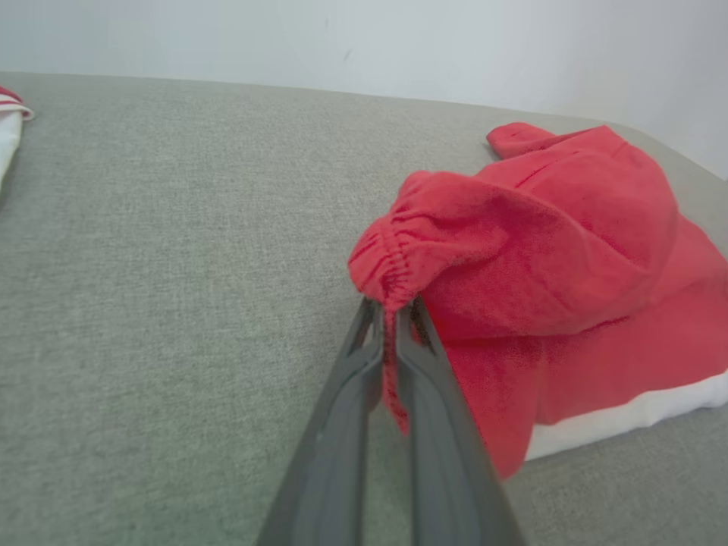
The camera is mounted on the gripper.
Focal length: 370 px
pixel column 14, row 297 z distance from camera: 0.142 meters
depth to pixel column 578, row 103: 0.720 meters
pixel column 384, row 61 farther than pixel column 591, row 389 by: 0.399 meters
camera-to-pixel column 157, row 437 distance: 0.120 meters
nearer of pixel column 256, row 206 and pixel column 713, row 227: pixel column 256, row 206
straight-line distance pixel column 157, row 437 to pixel column 578, row 103: 0.875 meters
pixel column 591, row 389 distance from pixel column 256, row 206: 0.195 meters
